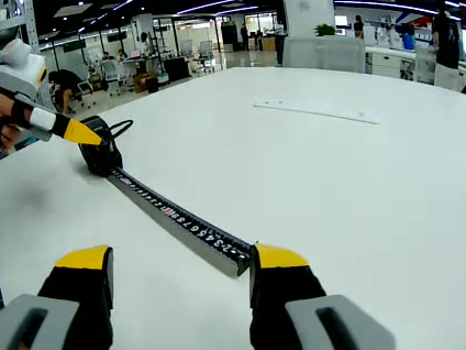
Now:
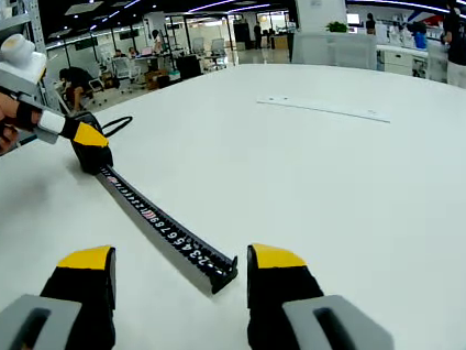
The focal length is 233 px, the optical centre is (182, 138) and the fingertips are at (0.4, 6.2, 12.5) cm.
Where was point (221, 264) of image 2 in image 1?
[243, 250]
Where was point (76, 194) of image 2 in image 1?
[87, 194]
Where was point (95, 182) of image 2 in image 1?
[106, 183]
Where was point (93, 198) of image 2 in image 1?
[106, 198]
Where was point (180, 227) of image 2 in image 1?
[201, 220]
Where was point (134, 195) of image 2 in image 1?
[150, 194]
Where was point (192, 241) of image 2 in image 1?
[214, 232]
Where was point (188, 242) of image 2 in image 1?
[210, 233]
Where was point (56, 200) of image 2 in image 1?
[69, 201]
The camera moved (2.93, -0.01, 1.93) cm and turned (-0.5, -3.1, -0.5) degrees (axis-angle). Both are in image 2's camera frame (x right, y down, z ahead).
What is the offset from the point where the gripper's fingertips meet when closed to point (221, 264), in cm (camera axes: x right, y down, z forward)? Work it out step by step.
Same point in image 1: (243, 250)
Lens distortion: too large to triangulate
Depth by eye ≈ 14.0 cm
Right of the camera ≈ 2.6 cm
Down from the camera ≈ 8.6 cm
From the fingertips = (right, down, depth) - fingertips = (2.6, 8.6, 14.0) - (0.4, 6.2, 12.5) = (2.2, 2.4, 1.5) cm
Would closing now pinch that exact spot? no
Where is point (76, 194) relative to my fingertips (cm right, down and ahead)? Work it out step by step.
Same point in image 1: (87, 194)
Lens distortion: too large to triangulate
Depth by eye ≈ 28.2 cm
Right of the camera ≈ -14.2 cm
Down from the camera ≈ 7.5 cm
From the fingertips = (right, down, depth) - fingertips = (-14.2, 7.5, 28.2) - (0.4, 6.2, 12.5) = (-14.6, 1.3, 15.7) cm
Would closing now pinch that exact spot? no
